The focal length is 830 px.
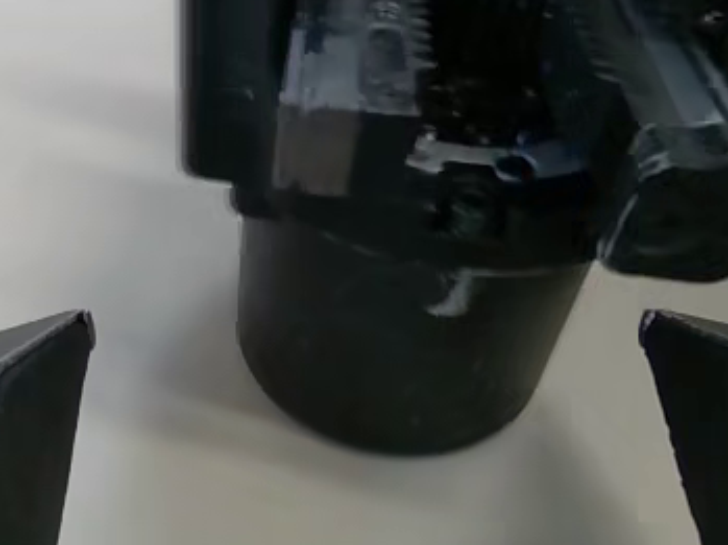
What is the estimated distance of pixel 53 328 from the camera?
0.273 ft

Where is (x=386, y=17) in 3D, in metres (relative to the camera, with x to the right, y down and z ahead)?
(0.002, -0.024, 0.077)

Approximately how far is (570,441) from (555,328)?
0.69 inches

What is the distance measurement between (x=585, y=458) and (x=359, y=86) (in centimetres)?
7.3

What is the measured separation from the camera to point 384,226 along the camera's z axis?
8.4 centimetres

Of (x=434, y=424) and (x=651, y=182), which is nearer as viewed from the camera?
(x=651, y=182)

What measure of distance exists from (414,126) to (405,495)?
0.059 m

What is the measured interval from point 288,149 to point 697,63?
0.120 feet

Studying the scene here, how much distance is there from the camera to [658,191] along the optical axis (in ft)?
0.228

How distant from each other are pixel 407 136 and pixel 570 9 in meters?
0.027

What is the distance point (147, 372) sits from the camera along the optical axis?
4.65 inches

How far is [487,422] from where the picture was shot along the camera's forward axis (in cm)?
11.9

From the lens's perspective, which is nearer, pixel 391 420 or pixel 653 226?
pixel 653 226

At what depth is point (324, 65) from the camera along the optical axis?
7.1 cm

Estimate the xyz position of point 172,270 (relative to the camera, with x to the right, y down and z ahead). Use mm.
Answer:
(-32, 0, 134)

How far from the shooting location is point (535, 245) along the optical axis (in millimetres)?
86

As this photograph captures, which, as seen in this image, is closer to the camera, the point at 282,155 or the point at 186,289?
the point at 282,155

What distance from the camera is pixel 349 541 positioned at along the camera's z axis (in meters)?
0.104

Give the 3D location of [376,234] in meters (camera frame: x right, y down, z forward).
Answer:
(0.001, -0.004, 0.086)

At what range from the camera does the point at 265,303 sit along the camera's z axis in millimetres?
112
